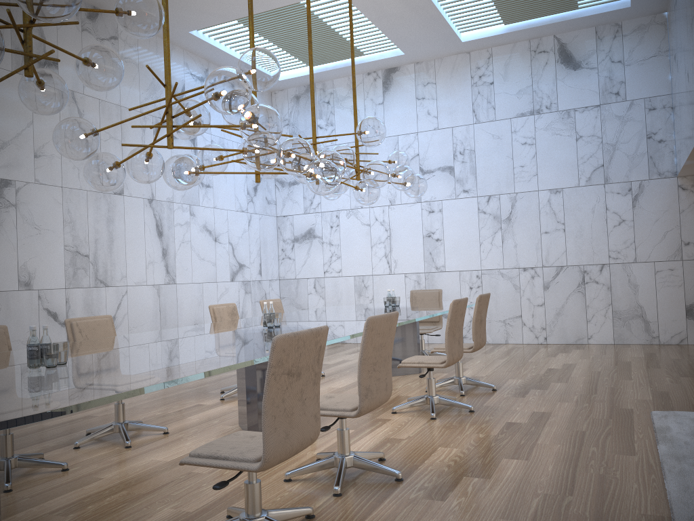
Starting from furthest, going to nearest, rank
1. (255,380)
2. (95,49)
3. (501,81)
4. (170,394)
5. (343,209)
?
(343,209) → (501,81) → (170,394) → (255,380) → (95,49)

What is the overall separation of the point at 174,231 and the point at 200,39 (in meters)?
2.99

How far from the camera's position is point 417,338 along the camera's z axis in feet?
24.5

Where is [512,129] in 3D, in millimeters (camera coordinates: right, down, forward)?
(2749, -2174, 10013)

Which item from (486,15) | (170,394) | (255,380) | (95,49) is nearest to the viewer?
(95,49)

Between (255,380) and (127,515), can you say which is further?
(255,380)

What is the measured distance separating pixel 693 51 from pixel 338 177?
14.2ft

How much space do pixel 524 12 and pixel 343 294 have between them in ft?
18.5

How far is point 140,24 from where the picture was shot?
3489mm

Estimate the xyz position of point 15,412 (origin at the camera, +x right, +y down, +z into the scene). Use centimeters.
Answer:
(-106, 49, 193)

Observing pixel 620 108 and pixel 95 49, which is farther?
pixel 620 108

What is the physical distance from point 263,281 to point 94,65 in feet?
26.0

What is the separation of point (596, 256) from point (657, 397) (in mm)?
4308

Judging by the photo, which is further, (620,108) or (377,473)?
(620,108)

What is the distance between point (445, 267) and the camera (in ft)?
34.4

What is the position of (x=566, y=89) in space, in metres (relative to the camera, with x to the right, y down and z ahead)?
(3.53, -2.74, 9.66)

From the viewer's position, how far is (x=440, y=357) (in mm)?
5438

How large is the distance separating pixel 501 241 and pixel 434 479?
7011 millimetres

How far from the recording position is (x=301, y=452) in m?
4.25

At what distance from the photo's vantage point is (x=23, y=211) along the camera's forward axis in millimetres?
6905

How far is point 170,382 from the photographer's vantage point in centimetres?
243

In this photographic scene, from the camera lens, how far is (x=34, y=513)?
10.9ft

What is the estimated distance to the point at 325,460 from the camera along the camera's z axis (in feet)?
12.1
